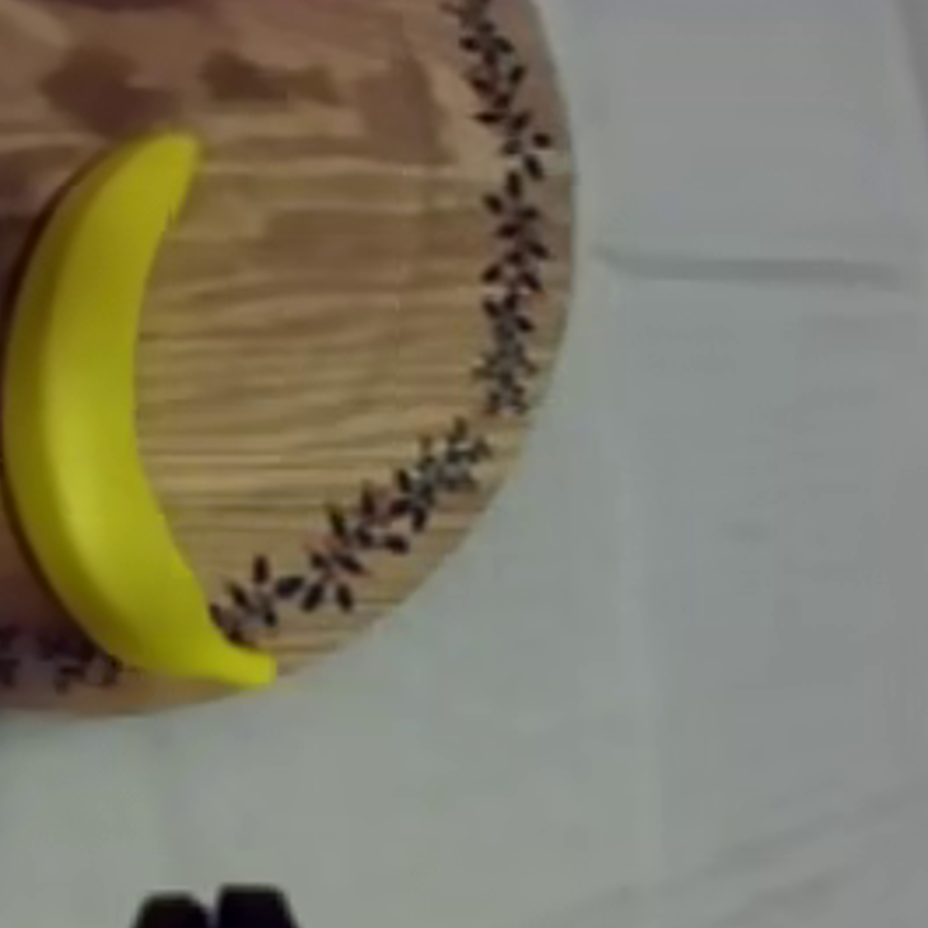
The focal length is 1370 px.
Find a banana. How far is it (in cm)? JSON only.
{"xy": [82, 418], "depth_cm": 31.2}
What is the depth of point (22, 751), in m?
0.352
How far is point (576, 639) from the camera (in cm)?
42.6
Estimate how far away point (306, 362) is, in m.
0.373
